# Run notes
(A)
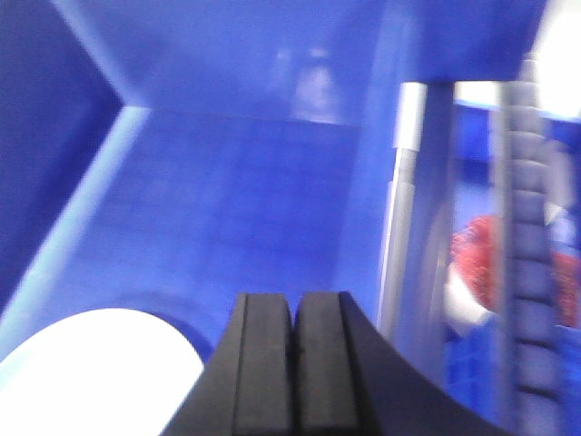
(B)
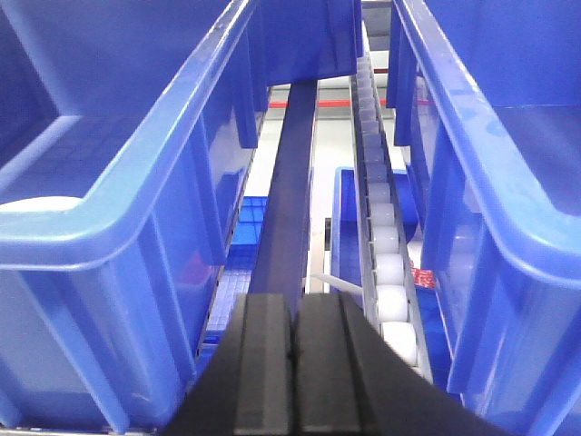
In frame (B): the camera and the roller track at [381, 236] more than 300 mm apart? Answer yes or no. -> yes
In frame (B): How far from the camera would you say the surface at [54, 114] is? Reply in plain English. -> The distance between the lens and the surface at [54, 114] is 631 mm.
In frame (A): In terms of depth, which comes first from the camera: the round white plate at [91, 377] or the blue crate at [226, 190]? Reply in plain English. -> Between the round white plate at [91, 377] and the blue crate at [226, 190], the lens is nearest to the round white plate.
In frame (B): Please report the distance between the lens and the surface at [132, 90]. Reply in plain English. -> Measured from the camera, the surface at [132, 90] is 603 mm away.
